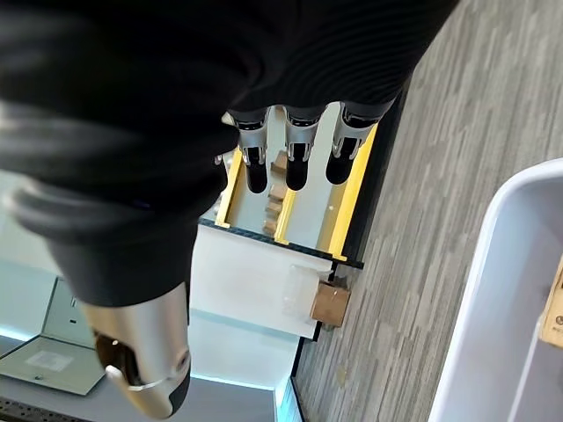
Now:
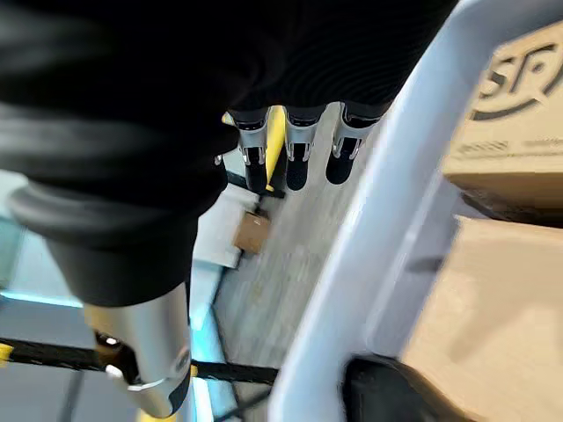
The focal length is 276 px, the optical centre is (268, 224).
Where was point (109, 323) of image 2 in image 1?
on the gripper
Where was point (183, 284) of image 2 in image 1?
on the gripper
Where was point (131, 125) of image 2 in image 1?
on the gripper
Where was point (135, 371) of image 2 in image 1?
on the gripper
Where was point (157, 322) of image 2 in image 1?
on the gripper
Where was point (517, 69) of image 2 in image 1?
out of view
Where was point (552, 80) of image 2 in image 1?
out of view
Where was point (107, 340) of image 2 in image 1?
on the gripper
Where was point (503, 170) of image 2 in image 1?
out of view
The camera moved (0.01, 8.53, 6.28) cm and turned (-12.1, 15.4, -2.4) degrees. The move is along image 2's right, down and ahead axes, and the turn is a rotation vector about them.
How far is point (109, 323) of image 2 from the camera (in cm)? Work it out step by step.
Match in image 1: it moves with the camera, so can't triangulate
Depth ≈ 6.8 cm
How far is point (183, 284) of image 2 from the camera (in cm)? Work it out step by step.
Match in image 1: it moves with the camera, so can't triangulate
Depth ≈ 7.3 cm
